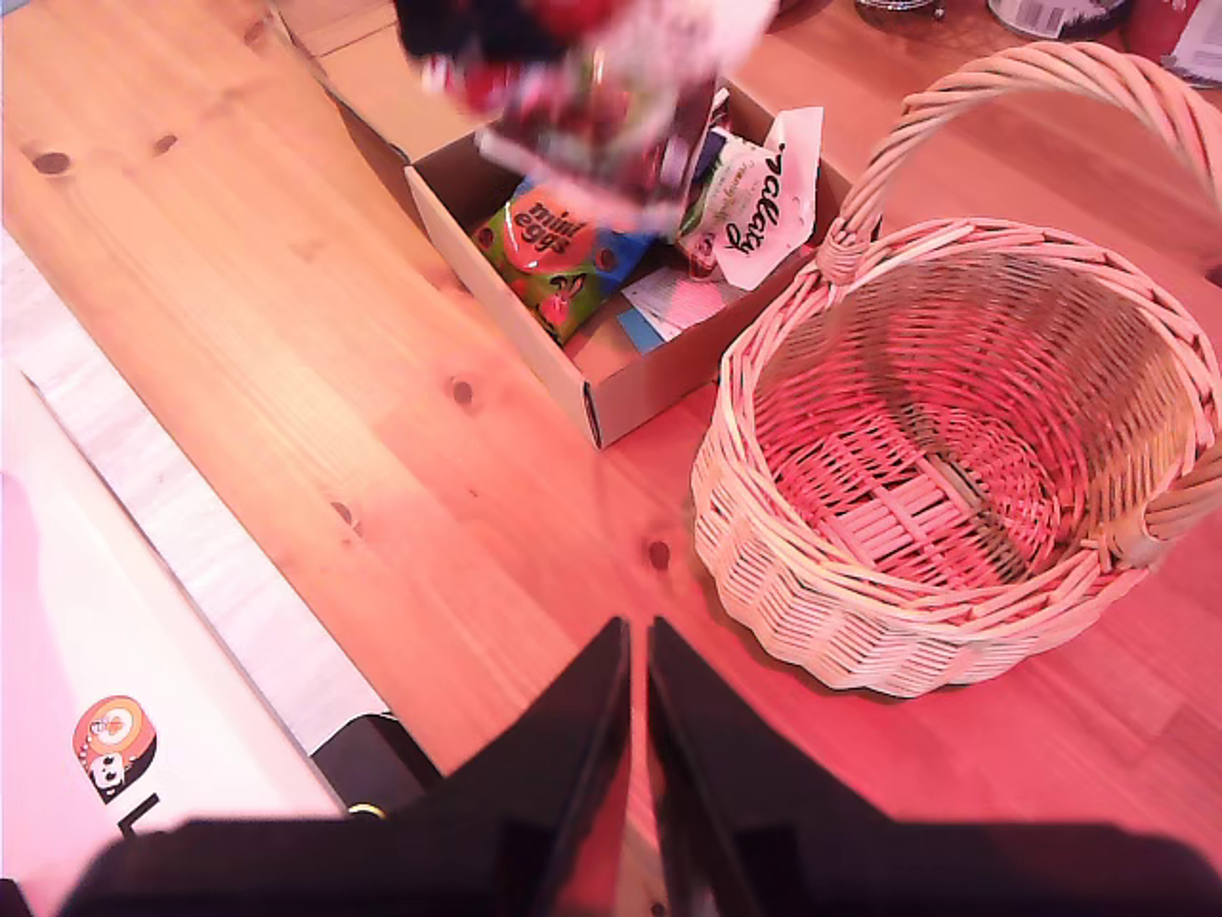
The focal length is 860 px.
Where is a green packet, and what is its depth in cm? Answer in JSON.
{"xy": [554, 237], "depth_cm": 51.5}
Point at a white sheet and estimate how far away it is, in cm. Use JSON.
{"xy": [113, 633], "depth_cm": 44.6}
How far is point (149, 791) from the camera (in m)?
0.404
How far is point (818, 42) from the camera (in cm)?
64.0
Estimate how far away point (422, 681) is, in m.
0.432
